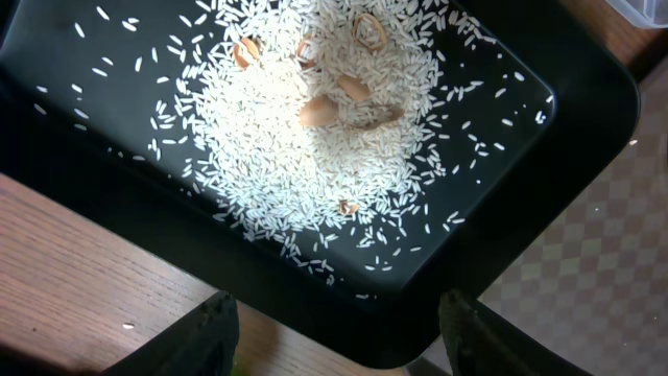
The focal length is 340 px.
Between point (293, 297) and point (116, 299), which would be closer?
point (293, 297)

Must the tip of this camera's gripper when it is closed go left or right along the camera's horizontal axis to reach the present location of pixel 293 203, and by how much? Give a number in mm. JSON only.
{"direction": "left", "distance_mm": 23}

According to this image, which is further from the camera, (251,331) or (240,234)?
(251,331)

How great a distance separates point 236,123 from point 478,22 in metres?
0.131

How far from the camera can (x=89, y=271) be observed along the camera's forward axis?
0.666 feet

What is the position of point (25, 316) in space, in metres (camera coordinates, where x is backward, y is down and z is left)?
(-0.212, 0.081, 0.196)

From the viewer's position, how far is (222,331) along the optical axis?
8.5 cm

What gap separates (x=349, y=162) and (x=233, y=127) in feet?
0.207

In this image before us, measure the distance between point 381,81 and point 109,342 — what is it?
23.7 centimetres

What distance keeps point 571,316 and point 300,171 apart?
21.0 cm

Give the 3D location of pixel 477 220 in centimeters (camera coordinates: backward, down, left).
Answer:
(-19.6, 1.9, -8.2)

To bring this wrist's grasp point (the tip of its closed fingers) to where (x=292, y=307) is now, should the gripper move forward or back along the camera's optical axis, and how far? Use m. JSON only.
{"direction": "forward", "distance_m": 0.086}

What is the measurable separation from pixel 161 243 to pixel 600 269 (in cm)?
26.3

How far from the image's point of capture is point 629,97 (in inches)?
5.58

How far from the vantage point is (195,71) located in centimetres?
16.6

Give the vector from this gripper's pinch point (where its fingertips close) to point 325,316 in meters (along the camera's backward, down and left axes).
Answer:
(-0.096, 0.039, 0.006)

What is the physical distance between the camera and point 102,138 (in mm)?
176

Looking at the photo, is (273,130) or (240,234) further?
(240,234)

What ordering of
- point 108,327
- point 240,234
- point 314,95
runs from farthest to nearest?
point 108,327, point 240,234, point 314,95

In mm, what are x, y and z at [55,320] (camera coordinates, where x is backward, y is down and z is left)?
(-213, 84, 179)

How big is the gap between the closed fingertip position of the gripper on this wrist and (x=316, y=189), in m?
0.099

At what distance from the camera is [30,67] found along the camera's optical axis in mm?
164

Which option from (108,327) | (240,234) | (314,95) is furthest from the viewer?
(108,327)

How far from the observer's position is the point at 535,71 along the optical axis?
6.82 inches

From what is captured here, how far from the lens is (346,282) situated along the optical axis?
21.2cm

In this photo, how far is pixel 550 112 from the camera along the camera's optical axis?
0.182 meters

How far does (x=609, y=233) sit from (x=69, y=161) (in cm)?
30.6
